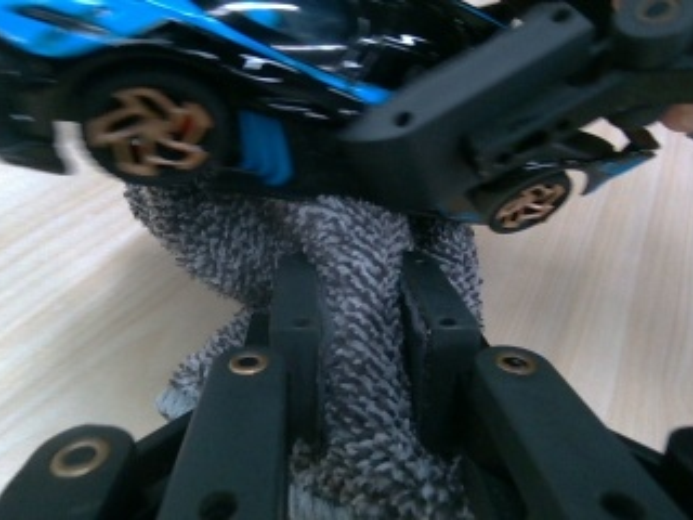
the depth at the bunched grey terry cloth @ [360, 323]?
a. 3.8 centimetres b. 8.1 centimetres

b

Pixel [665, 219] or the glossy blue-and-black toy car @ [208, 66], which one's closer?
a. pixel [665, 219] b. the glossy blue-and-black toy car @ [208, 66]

b

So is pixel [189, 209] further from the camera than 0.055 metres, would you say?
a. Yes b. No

a

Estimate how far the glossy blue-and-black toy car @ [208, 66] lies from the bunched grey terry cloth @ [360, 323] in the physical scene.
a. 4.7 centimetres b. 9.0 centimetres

a

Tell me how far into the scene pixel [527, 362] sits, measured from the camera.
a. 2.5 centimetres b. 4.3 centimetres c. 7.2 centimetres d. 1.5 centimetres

c

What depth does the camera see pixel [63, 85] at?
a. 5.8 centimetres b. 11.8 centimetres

a

